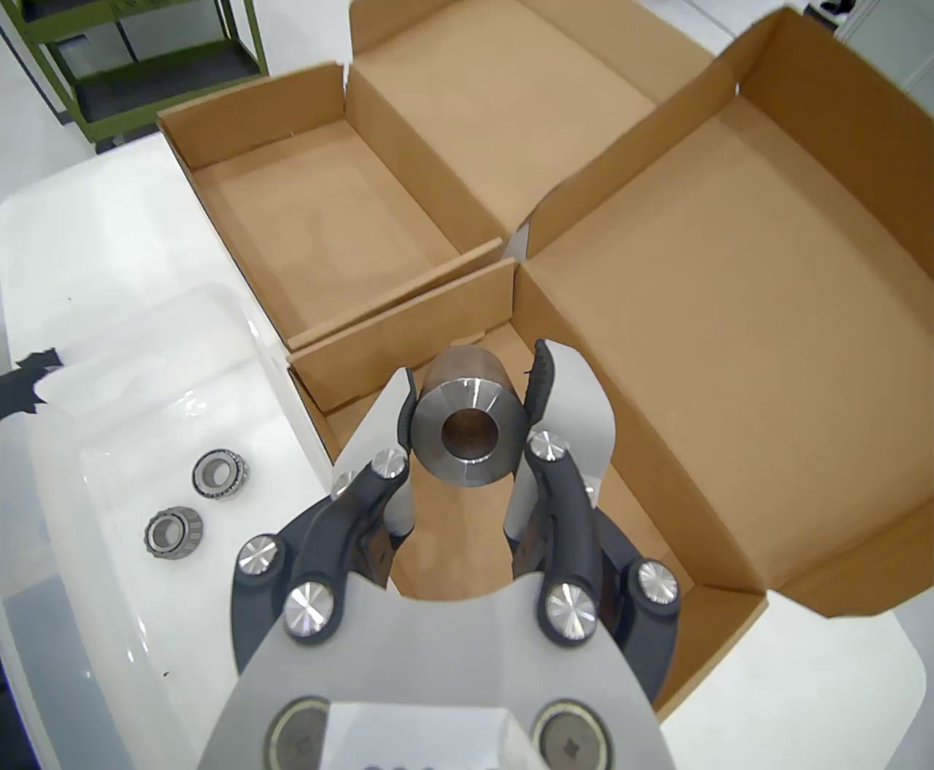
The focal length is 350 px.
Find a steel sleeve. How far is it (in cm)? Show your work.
Pixel: (467, 438)
Edge pixels: (452, 483), (491, 353)
Span in the image = √((491 − 452)² + (483 − 353)²) = 136 px
Actual span ≈ 4.6 cm
Depth = focal length × actual span ÷ span in the image = 350 × 4.6 ÷ 136 = 11.8 cm
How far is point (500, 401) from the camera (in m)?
0.107
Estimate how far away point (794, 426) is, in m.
0.214
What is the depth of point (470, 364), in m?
0.116
